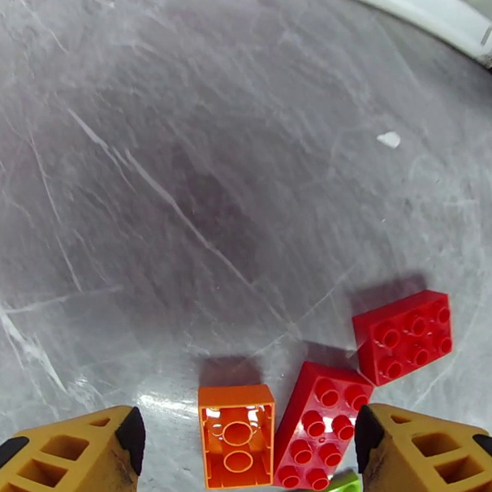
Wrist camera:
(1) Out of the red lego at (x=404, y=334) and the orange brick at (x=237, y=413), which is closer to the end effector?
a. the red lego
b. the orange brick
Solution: b
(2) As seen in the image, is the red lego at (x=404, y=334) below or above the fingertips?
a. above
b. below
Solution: a
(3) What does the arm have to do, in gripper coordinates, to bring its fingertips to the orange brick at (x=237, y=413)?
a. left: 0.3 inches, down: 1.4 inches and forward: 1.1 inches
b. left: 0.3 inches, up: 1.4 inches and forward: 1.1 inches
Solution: a
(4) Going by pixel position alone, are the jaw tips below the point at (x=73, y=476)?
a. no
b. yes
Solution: a
